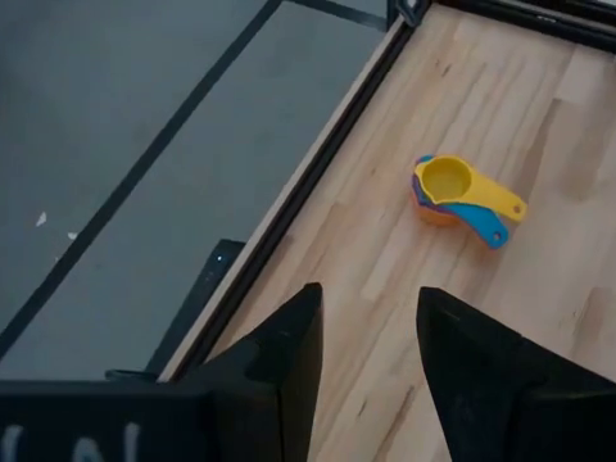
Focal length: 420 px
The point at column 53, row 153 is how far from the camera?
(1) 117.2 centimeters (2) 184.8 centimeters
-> (2) 184.8 centimeters
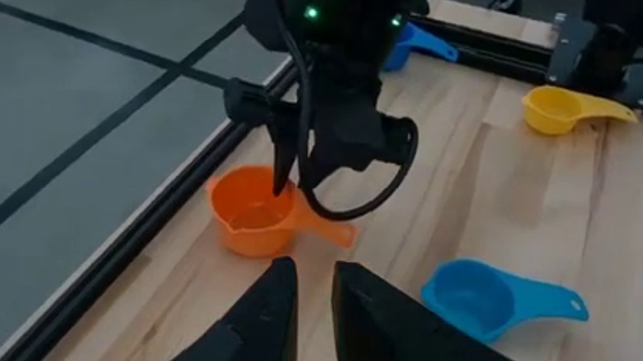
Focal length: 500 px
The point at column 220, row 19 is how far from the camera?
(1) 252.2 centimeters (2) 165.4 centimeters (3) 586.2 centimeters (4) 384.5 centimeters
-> (1) 252.2 centimeters
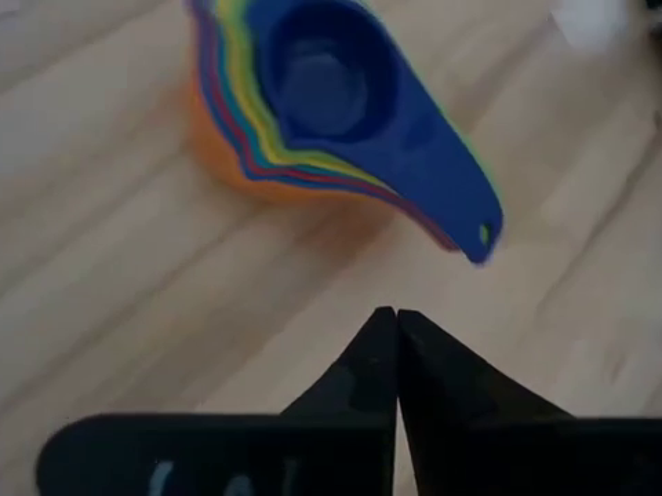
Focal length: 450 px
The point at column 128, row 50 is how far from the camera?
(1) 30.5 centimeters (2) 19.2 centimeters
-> (2) 19.2 centimeters
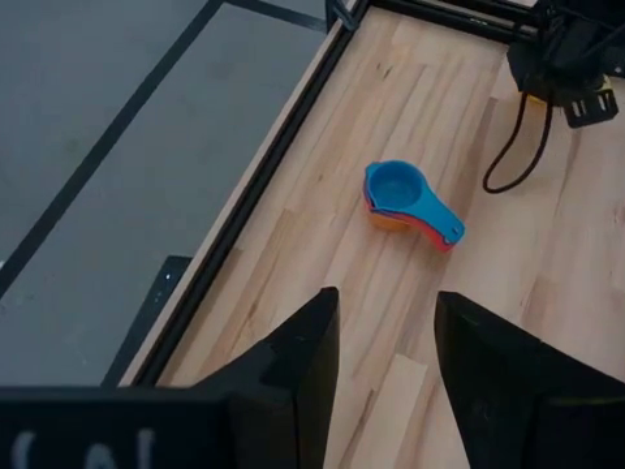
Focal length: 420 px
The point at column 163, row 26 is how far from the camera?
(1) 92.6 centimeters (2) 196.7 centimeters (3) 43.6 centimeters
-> (2) 196.7 centimeters
